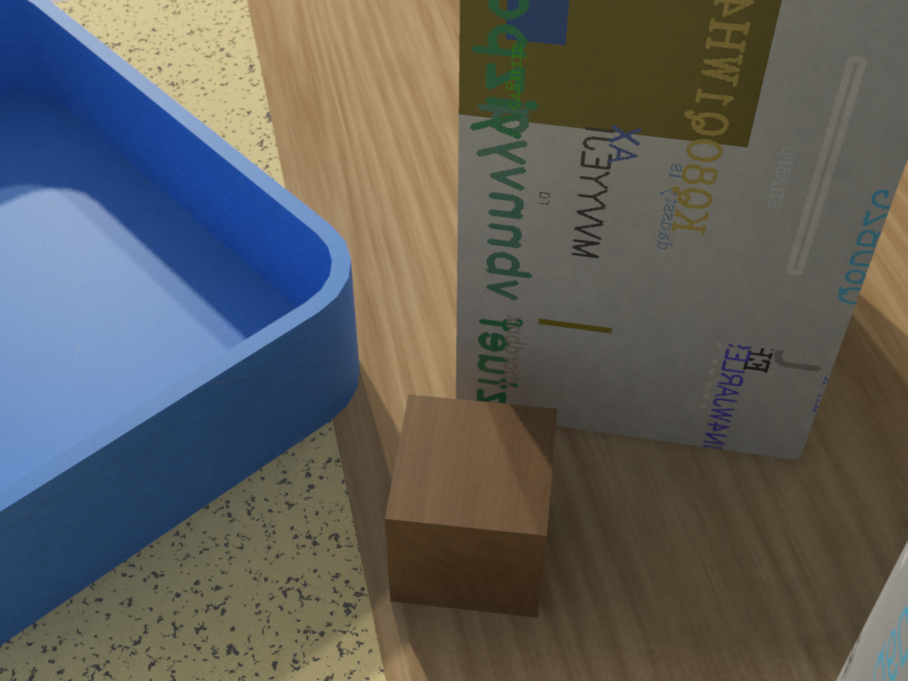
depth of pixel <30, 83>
about 33.8 centimeters

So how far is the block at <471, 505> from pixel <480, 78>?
about 7.4 centimeters

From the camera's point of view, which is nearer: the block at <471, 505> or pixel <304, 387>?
the block at <471, 505>

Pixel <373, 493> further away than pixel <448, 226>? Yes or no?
no

